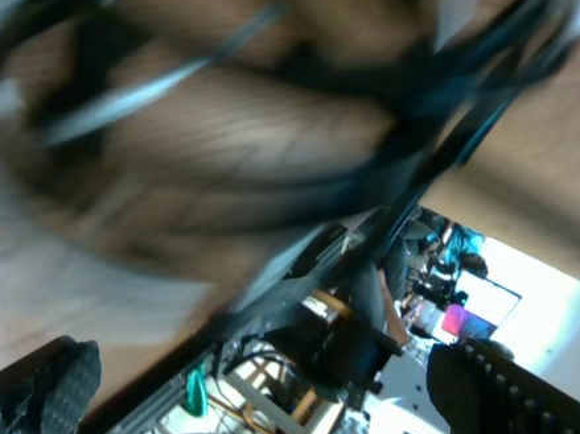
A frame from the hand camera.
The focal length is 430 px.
Q1. Depth comparison between the spot at pixel (136, 425) and the spot at pixel (3, 426): which is farther?
(A) the spot at pixel (136, 425)
(B) the spot at pixel (3, 426)
A1. A

Q2. Range to the spot at pixel (231, 20)?
(A) 10 in
(B) 14 in
A2. A

Q3. Which one is deeper in the image, the spot at pixel (515, 315) or the spot at pixel (72, 185)?
(A) the spot at pixel (515, 315)
(B) the spot at pixel (72, 185)
A3. A

Q4. What's the depth to the spot at pixel (526, 251)?
(A) 35 in
(B) 52 in
(C) 77 in
A4. A

Q5. Work out how far the spot at pixel (201, 409) is from the camera's viewpoint.
(A) 19 in
(B) 27 in
(C) 40 in
A5. A

